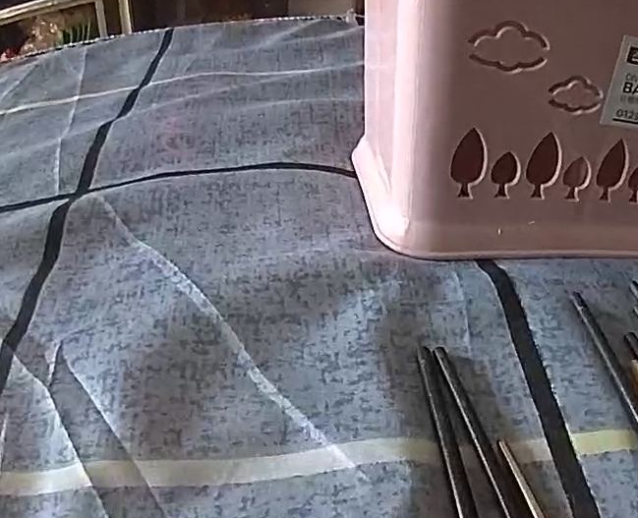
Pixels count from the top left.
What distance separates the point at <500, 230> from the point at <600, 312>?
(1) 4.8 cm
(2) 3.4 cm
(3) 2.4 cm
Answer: 1
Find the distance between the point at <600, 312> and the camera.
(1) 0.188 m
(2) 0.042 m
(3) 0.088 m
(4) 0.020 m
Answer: 1
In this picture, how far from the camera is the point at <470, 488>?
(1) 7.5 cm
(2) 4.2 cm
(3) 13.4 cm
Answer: 3
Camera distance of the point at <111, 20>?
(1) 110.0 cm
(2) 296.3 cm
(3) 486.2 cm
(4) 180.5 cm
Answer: 1
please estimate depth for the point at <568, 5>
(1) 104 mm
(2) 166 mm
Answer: 2
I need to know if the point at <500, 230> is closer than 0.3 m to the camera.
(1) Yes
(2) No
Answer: 1
